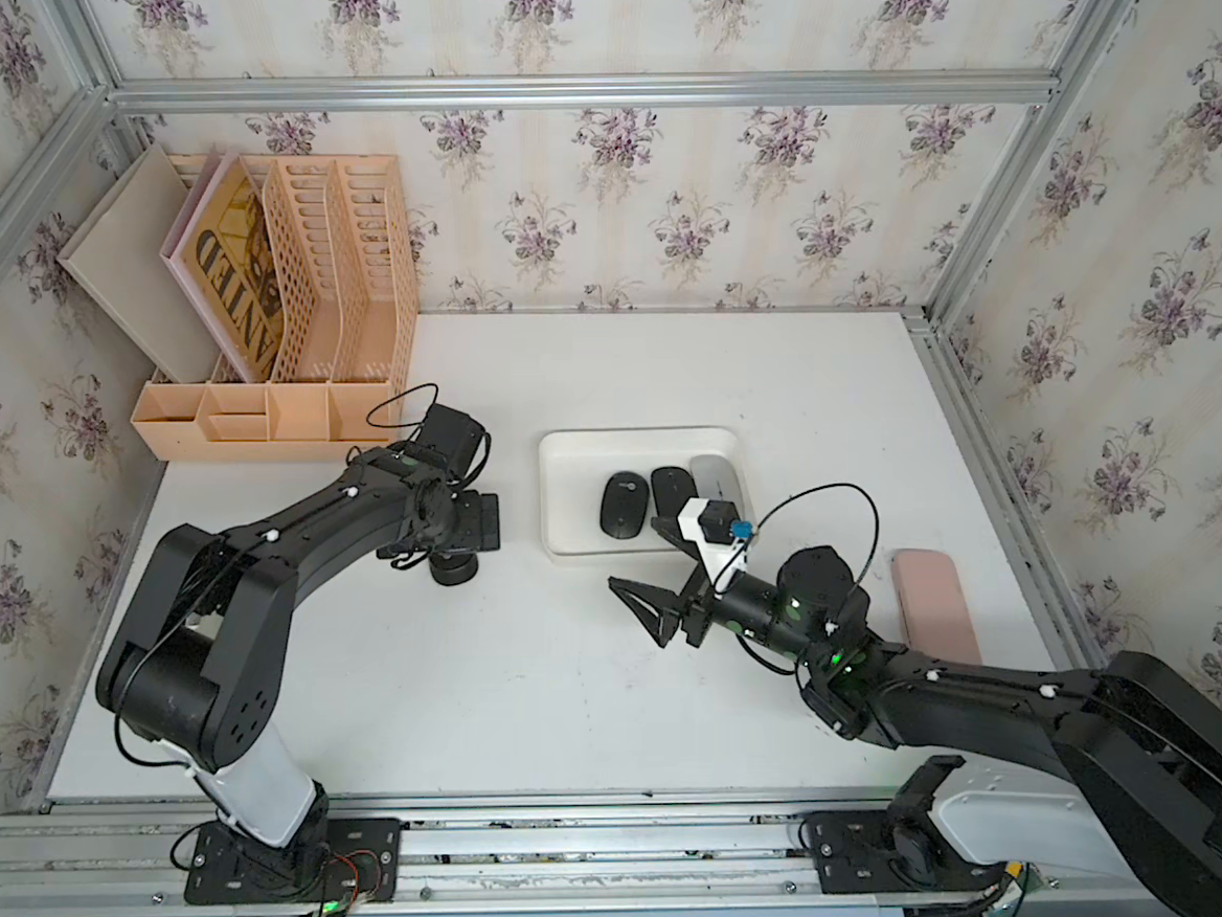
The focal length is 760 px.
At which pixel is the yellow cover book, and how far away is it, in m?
(226, 256), 0.966 m
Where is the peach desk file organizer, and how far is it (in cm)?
(268, 305), 106.6 cm
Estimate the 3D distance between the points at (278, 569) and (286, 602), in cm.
2.2
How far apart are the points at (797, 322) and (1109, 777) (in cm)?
86.9
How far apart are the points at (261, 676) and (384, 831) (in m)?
0.395
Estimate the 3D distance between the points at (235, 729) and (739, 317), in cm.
99.4
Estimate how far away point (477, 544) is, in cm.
83.6
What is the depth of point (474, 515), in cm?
84.5
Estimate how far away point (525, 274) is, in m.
1.216
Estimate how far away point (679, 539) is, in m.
0.813
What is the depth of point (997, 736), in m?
0.528
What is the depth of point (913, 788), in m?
0.681
